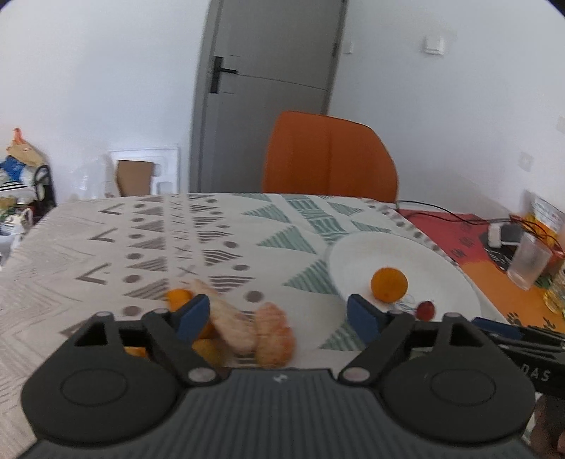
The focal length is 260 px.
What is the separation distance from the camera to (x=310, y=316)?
0.828 feet

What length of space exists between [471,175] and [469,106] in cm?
26.7

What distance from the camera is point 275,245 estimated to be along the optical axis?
0.351 metres

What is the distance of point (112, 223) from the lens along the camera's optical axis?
33.3cm

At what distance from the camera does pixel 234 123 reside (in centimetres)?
149.6

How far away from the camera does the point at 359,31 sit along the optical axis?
119.5 cm

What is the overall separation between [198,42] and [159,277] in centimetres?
151.5

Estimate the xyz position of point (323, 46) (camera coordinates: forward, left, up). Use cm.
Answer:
(138.2, -28.9, 125.1)

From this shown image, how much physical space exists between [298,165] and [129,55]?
1290 mm

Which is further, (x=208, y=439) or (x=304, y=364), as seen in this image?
(x=304, y=364)

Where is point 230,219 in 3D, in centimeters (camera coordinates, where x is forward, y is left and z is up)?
(39.0, 7.5, 2.5)

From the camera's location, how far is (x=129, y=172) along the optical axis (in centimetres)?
137.1

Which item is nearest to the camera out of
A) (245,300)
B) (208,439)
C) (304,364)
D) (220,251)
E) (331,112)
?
(208,439)

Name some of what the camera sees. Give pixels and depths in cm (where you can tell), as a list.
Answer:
- glass (528, 261)
- plate (360, 254): 32.7 cm

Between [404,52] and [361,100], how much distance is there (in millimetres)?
414

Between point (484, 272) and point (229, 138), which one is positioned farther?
point (229, 138)

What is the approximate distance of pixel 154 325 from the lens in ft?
0.273

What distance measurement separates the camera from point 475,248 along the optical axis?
1.593ft
